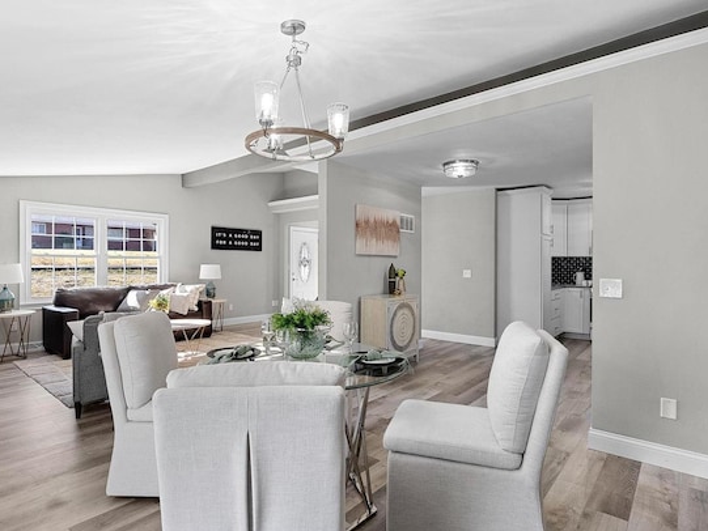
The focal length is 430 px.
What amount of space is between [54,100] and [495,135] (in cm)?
343

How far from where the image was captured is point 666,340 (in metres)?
2.64

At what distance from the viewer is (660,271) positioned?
266 cm

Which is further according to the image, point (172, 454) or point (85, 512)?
point (85, 512)

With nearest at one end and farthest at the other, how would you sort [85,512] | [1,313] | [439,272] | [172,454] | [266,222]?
[172,454] → [85,512] → [1,313] → [439,272] → [266,222]

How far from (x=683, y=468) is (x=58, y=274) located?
23.8 feet

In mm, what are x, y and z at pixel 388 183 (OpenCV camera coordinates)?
(422, -1035, 5533)

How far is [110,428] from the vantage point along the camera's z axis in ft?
10.2

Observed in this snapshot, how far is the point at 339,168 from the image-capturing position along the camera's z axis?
4779 millimetres

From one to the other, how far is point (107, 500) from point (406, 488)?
1.53 meters

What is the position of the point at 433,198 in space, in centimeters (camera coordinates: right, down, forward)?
(127, -108, 704)

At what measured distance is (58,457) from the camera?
263 cm

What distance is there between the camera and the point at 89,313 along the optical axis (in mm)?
5733

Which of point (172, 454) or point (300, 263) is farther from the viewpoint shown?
point (300, 263)

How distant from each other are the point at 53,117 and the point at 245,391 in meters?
3.33

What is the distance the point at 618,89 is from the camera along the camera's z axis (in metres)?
2.81

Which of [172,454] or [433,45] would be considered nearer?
[172,454]

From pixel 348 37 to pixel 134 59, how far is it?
1.28 meters

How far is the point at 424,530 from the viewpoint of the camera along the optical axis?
1.81 m

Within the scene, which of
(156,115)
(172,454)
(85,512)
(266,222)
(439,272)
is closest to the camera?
(172,454)

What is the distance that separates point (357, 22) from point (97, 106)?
2159mm

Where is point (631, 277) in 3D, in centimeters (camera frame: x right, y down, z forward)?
(171, 8, 277)

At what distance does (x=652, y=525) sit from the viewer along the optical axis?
2.06 metres
